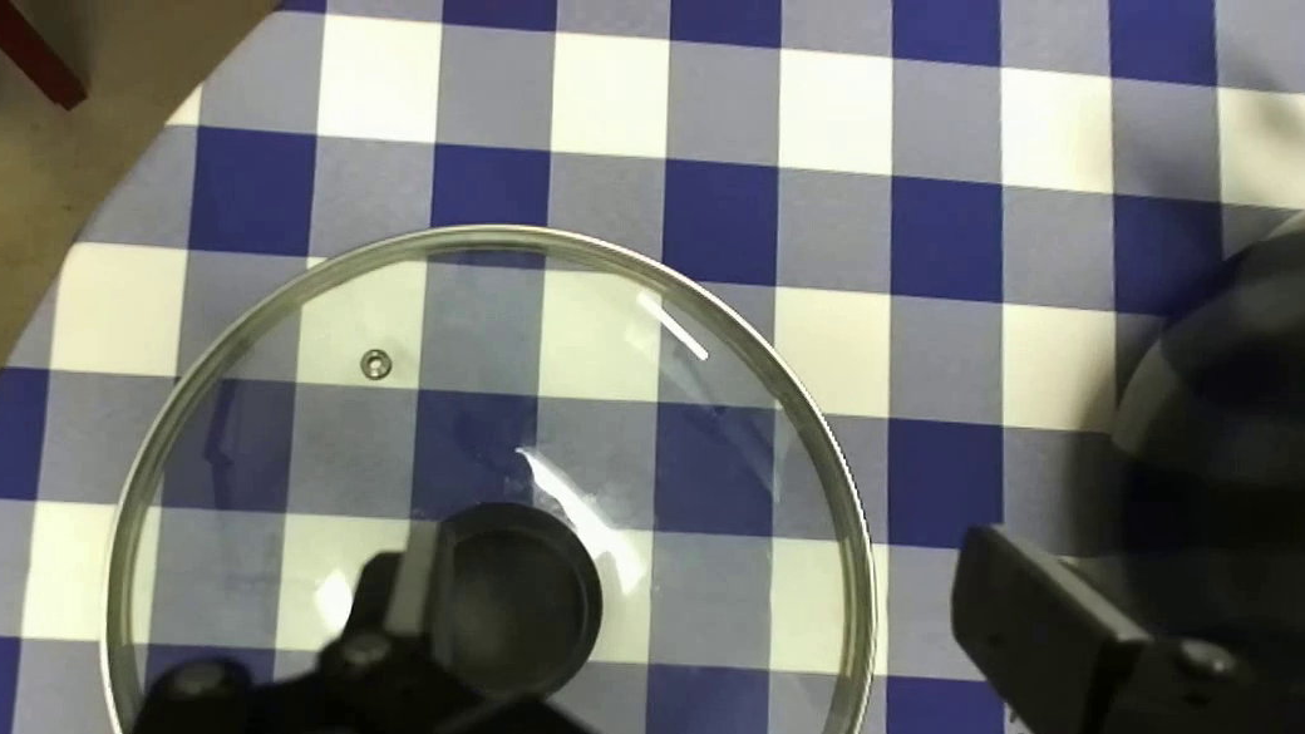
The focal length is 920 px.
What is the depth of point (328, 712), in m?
0.110
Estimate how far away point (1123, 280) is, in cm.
32.5
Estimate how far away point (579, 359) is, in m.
0.310
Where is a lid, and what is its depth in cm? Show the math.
Pixel: (490, 365)
Edges: (134, 468), (862, 518)
Apparent size = sqrt((862 - 134)^2 + (518 - 468)^2) = 730 px
True size: about 23.8 cm
Distance from the camera = focal length * true size / apparent size = 920 * 23.8 / 730 = 30.0 cm
